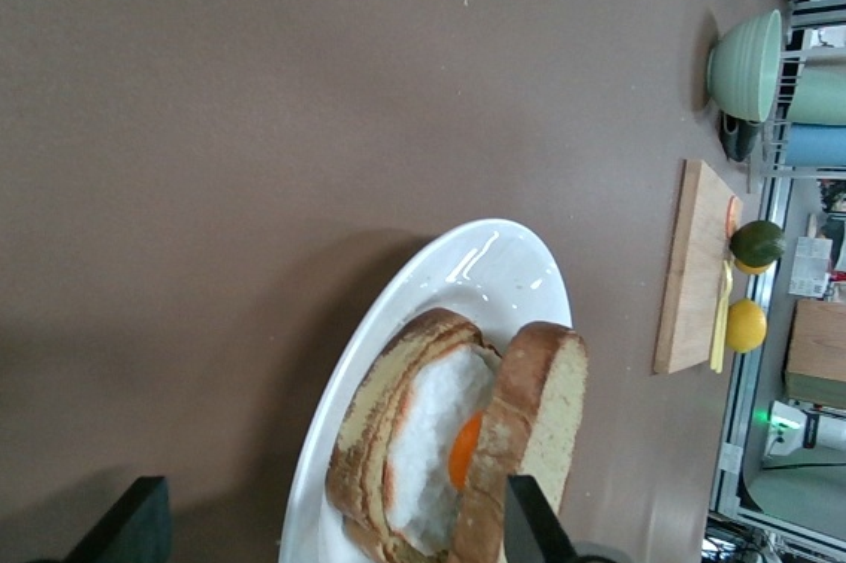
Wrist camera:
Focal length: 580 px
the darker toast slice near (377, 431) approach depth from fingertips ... 56 millimetres
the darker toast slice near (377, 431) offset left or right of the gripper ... Right 11 millimetres
